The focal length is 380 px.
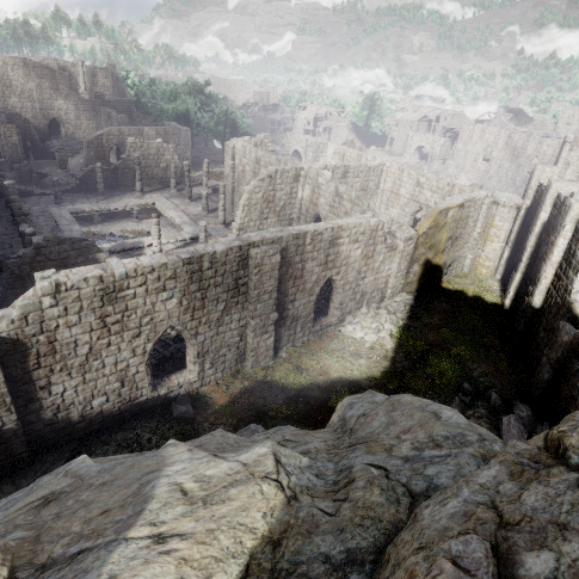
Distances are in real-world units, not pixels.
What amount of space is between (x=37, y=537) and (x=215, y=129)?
60.9m

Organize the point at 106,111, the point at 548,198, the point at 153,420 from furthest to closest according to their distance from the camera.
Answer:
the point at 106,111 > the point at 548,198 > the point at 153,420

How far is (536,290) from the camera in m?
19.2

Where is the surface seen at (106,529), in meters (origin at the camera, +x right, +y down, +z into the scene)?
(-1.80, 2.36, 4.13)

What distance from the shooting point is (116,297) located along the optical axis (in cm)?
1298

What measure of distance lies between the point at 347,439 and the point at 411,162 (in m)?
79.0

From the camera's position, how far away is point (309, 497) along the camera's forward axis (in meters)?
4.28

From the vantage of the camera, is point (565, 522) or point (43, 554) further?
point (43, 554)

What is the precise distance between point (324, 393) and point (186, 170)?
1079 inches

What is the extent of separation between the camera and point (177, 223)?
109ft

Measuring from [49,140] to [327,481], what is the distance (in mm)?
66657

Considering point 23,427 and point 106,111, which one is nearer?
point 23,427

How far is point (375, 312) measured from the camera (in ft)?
73.6

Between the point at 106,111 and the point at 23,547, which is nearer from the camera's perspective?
the point at 23,547

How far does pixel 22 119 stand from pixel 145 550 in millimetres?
61403

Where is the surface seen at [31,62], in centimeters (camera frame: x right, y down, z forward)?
(-3682, -3269, 5489)

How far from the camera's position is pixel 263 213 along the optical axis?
27.3 m

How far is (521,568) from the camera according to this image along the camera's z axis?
2.39 m

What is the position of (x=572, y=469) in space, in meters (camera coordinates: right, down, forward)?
(2.29, 1.45, 3.06)

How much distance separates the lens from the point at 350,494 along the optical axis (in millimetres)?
4242

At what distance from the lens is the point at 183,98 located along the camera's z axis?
59.8 metres

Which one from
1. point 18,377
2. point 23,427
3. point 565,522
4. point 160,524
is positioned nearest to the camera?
point 565,522

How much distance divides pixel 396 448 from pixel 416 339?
1714 centimetres
